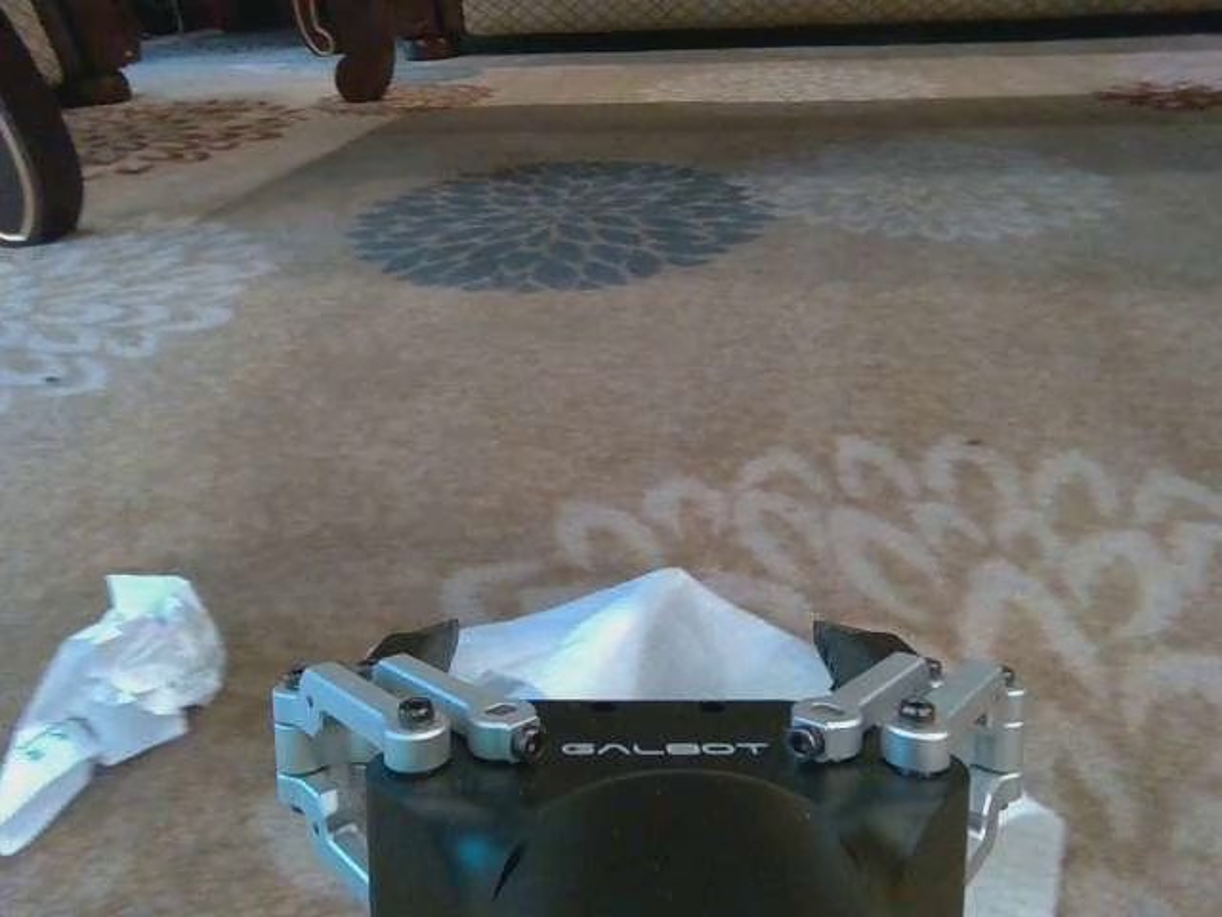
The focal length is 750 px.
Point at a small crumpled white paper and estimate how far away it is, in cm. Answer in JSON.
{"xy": [115, 671], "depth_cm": 21.8}
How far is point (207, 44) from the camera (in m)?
2.067
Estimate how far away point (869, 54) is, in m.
1.391
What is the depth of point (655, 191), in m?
0.707
